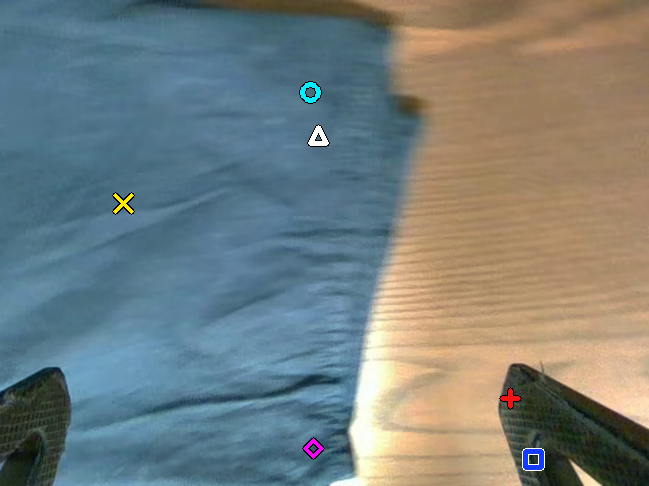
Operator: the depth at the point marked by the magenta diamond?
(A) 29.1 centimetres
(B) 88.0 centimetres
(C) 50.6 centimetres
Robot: (A)
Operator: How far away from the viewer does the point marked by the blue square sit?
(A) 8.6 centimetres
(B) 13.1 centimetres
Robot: (A)
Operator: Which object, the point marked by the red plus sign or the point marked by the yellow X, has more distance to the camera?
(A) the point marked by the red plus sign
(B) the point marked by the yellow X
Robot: (B)
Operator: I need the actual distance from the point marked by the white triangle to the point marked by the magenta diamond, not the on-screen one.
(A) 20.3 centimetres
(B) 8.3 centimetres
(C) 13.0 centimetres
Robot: (A)
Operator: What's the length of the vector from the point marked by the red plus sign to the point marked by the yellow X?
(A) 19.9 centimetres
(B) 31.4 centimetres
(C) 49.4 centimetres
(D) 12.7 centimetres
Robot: (A)
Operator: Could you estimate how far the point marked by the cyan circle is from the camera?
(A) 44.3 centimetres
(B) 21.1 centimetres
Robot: (B)
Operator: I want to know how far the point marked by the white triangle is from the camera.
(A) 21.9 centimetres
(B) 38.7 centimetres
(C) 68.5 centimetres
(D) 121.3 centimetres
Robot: (A)
